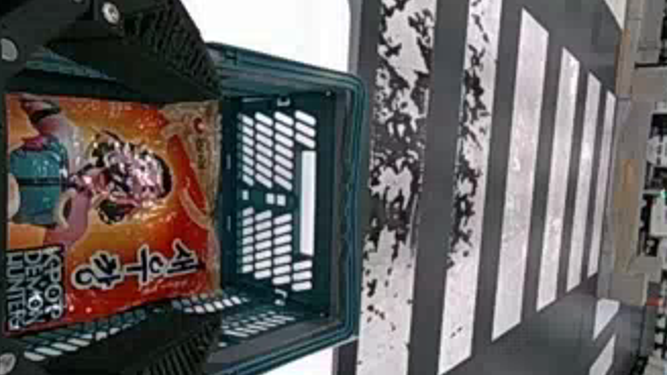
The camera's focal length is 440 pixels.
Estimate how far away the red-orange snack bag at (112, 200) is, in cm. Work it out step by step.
Physical span ≈ 15.0 cm
Opposite edges: (112, 313), (113, 103)
Span in pixels = sqrt((113 - 112)^2 + (313 - 103)^2) = 210 px
Distance from the camera = focal length * physical span / span in pixels = 440 * 15.0 / 210 = 31.4 cm
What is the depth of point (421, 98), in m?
2.048
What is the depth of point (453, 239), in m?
2.441
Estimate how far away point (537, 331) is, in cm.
391.2
